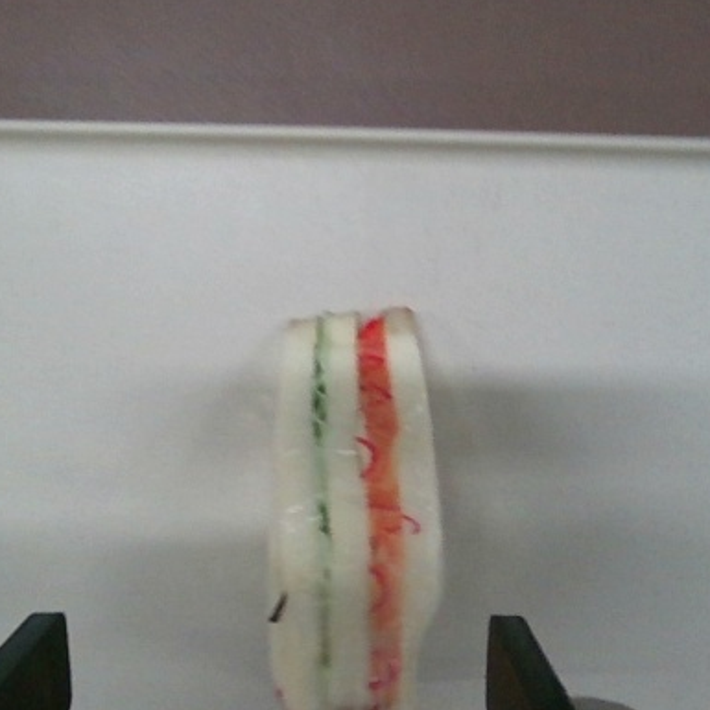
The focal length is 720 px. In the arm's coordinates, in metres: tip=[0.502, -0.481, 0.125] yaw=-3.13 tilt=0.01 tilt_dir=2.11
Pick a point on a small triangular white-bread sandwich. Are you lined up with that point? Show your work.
Small triangular white-bread sandwich: pixel (351, 563)
Going straight down, the gripper lands at: (296, 534)
Gap right in the image ~ 0.017 m
Gap up in the image ~ -0.008 m
Image right, in the arm's axes = (cos(yaw), sin(yaw)) = (cos(-3.13), sin(-3.13)) = (-1.000, -0.012)
Image up, in the arm's axes = (-sin(yaw), cos(yaw)) = (0.012, -1.000)
Move = gap right * image right + gap up * image up = 0.017 * (-1.000, -0.012) + (-0.008) * (0.012, -1.000) = (-0.017, 0.008) m
New position = tip + move = (0.502, -0.481) + (-0.017, 0.008) = (0.485, -0.473) m
Length of the move = sqrt((-0.017)**2 + 0.008**2) = 0.019 m
Lined up (within 0.02 m)? 0.019 < 0.02, so yes
